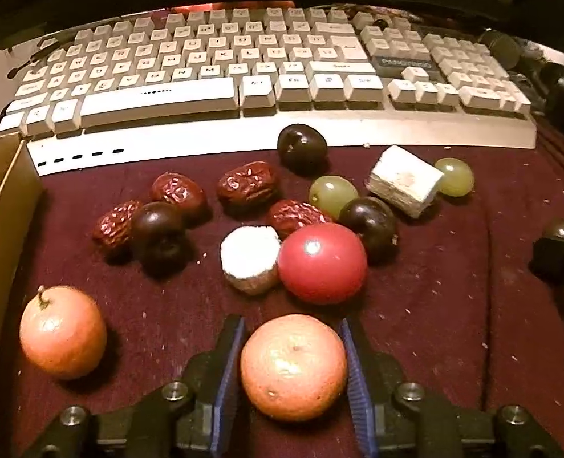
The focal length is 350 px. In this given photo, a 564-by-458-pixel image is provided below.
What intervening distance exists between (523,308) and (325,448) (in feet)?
0.37

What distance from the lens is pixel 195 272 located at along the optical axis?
14.9 cm

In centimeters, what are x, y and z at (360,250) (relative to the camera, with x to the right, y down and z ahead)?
(2.9, 0.8, 13.0)

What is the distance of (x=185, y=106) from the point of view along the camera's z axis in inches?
7.97

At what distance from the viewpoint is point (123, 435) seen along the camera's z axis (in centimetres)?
6.6

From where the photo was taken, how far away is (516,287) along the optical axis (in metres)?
0.14

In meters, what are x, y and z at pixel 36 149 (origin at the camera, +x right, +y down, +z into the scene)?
(-0.170, -0.055, 0.196)

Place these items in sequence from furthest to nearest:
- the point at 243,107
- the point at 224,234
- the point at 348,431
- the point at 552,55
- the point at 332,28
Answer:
the point at 552,55, the point at 332,28, the point at 243,107, the point at 224,234, the point at 348,431

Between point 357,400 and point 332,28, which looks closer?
point 357,400

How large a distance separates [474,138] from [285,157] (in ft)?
0.48

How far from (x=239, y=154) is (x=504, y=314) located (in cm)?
16.5

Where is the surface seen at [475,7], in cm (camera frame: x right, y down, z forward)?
(20.7, -24.2, 28.2)

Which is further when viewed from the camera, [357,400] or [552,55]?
[552,55]

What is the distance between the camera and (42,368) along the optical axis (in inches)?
3.84

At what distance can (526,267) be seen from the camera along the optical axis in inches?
6.01

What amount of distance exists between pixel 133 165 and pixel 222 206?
70mm

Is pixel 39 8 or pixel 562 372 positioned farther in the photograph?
pixel 39 8

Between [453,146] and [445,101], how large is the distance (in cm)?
3.8

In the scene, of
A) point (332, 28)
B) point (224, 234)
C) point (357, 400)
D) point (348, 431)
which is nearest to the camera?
point (357, 400)

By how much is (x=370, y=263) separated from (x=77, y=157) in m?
0.18

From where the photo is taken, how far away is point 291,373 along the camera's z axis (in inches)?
3.63

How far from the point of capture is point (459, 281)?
0.15 meters

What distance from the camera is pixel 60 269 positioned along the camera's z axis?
146mm
